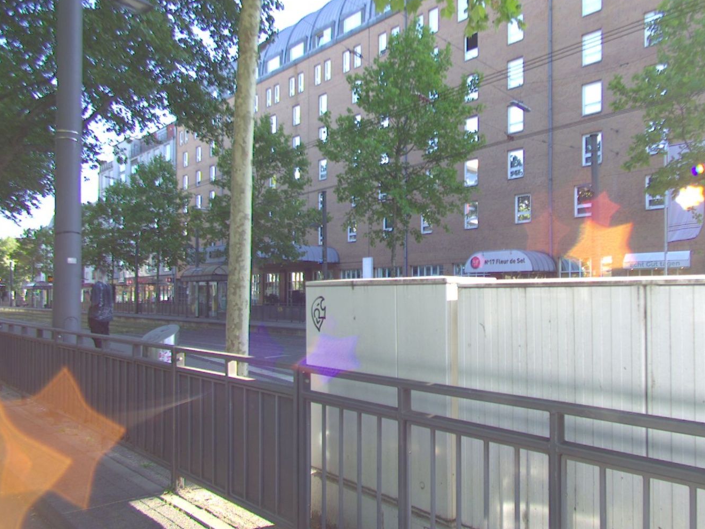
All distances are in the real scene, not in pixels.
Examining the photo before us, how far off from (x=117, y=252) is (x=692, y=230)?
4558cm

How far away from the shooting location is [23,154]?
68.8 ft

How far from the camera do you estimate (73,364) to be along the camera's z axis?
5.40 metres

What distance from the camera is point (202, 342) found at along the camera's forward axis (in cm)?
2022

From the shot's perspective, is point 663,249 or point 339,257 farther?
point 339,257

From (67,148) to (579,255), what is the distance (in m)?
27.4

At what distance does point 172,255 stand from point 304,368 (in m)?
29.0

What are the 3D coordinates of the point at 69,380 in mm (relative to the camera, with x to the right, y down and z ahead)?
(-2830, 1138, 5586)

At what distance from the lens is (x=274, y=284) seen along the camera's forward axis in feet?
170

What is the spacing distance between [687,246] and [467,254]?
13172mm

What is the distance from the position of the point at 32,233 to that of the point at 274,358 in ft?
233

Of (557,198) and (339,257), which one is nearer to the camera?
(557,198)

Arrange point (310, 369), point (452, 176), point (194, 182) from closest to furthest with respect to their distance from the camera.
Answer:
point (310, 369) < point (452, 176) < point (194, 182)

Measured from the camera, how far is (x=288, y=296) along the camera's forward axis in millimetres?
50115

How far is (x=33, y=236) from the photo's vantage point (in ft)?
241

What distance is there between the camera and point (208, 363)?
442 inches

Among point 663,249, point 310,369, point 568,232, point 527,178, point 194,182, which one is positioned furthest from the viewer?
point 194,182

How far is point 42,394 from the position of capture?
6.45 meters

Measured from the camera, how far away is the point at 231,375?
9.77 metres

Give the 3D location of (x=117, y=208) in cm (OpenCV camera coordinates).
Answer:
(-1985, -452, 4731)

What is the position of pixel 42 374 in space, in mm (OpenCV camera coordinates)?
(-3438, 1199, 6223)

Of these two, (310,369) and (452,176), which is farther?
(452,176)

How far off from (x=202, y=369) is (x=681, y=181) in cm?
1300
